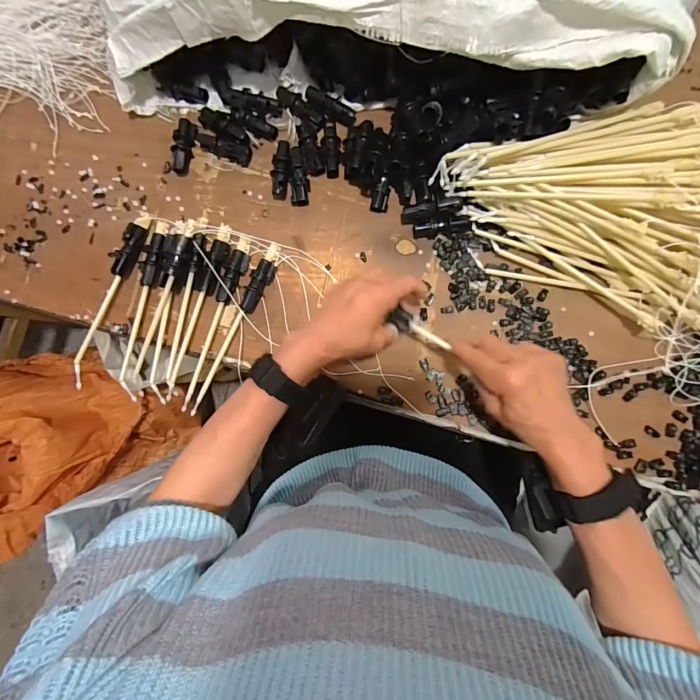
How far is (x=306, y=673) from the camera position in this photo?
0.536 feet

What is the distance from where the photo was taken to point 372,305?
0.340m

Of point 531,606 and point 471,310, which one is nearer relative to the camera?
point 531,606

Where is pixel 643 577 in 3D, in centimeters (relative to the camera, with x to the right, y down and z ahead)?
(23.0, 17.8, 28.6)

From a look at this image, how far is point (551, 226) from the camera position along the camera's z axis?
40.9 centimetres

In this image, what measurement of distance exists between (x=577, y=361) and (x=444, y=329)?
153 mm

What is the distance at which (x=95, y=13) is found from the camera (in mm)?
473

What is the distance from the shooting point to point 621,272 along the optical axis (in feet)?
1.339

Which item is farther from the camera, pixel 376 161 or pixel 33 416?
pixel 33 416

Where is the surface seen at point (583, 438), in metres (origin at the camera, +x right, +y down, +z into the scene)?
(0.200, 0.076, 0.311)

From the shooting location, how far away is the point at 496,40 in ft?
1.041

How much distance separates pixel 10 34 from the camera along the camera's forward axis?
18.79 inches

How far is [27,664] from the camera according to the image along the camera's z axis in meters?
0.204

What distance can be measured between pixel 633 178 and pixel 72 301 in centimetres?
65.9

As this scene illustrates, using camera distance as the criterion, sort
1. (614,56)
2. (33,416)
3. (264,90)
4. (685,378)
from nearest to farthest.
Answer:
(614,56)
(685,378)
(264,90)
(33,416)

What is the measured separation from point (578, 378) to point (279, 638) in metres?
0.392

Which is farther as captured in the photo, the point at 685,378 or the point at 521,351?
the point at 685,378

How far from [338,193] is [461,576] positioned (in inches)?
16.39

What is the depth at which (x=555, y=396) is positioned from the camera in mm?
313

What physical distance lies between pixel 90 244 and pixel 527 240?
540 millimetres

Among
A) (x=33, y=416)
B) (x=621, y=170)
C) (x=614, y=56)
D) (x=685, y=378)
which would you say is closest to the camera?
(x=614, y=56)

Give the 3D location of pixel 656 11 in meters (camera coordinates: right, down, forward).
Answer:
(0.251, -0.277, 0.298)

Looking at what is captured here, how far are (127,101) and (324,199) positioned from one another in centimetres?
27.3
